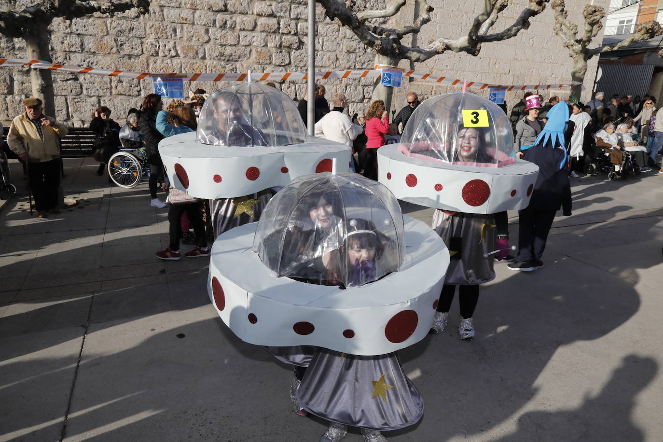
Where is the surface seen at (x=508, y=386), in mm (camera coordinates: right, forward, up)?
(1325, 3385, -1234)

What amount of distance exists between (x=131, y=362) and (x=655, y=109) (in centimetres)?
1595

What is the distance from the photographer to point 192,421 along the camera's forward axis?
290cm

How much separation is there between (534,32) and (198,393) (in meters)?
16.3

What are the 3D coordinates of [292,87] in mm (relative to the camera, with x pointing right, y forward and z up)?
(-1080, 12602, 3724)

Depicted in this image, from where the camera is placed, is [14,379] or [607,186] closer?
[14,379]

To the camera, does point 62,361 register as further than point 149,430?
Yes

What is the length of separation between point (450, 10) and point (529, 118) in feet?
26.6

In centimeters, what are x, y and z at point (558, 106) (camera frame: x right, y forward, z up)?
(246, 493, 125)

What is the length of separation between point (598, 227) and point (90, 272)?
727 centimetres

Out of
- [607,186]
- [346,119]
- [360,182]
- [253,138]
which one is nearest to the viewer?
[360,182]

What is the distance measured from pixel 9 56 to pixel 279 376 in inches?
421

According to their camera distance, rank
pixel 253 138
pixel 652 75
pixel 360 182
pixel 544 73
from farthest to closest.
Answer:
pixel 652 75
pixel 544 73
pixel 253 138
pixel 360 182

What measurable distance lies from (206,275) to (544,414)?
3417mm

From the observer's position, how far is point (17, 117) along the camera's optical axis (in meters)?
6.10

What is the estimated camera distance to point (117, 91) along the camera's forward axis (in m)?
11.1

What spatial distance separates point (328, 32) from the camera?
12375mm

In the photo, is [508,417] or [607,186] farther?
[607,186]

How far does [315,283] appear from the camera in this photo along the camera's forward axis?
8.23 feet

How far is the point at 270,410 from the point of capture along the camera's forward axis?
9.96 ft

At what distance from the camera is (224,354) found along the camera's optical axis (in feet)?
11.8

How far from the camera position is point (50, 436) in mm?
2762

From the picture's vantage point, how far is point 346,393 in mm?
2617
